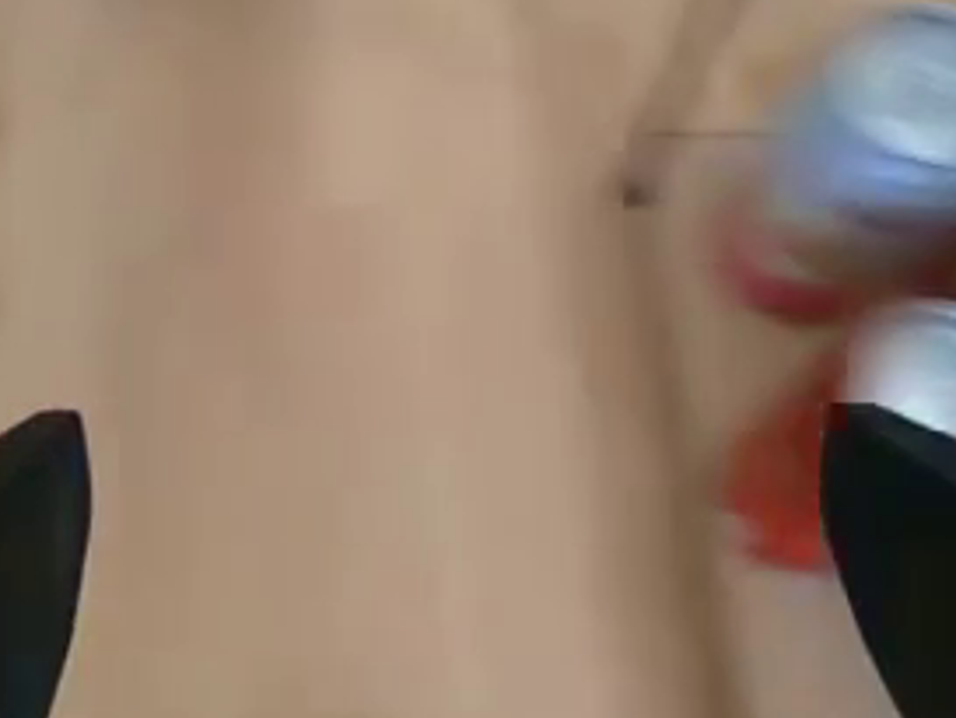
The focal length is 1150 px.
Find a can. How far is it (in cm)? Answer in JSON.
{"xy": [908, 138], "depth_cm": 31.4}
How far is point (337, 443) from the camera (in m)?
0.453
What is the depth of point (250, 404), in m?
0.460
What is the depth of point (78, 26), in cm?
52.8
